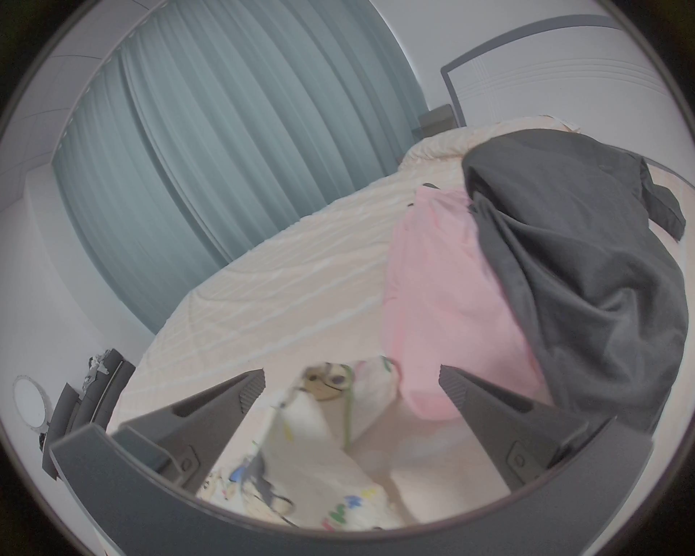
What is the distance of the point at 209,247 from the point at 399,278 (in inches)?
58.37

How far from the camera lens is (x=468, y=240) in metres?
0.11

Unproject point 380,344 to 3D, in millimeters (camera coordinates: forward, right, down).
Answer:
(166, 31, 61)

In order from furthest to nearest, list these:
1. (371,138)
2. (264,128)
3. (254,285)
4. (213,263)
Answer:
(213,263), (371,138), (264,128), (254,285)

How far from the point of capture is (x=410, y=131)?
3.540 feet

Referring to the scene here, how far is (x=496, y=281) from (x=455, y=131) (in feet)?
3.07

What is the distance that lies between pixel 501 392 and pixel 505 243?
0.279 ft

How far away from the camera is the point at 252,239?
3.960ft

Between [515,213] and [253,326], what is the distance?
0.36 meters

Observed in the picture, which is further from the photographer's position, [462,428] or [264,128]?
[264,128]

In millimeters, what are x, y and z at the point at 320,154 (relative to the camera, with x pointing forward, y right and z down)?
(1011, -164, -752)

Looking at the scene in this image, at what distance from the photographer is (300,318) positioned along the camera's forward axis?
10.07 inches

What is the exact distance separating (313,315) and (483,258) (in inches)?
8.08

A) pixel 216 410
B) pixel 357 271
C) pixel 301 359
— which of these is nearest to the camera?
pixel 216 410

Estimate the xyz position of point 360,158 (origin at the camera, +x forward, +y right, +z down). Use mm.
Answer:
(1064, 84, -753)

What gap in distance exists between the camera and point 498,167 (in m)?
0.11

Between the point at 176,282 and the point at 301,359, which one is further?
the point at 176,282

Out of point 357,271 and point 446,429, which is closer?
point 446,429

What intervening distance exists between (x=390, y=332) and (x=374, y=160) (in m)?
1.24

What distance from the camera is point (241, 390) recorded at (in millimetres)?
69

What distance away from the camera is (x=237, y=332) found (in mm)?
309

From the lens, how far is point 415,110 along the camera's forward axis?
1000 millimetres

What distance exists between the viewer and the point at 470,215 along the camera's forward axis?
0.394 feet
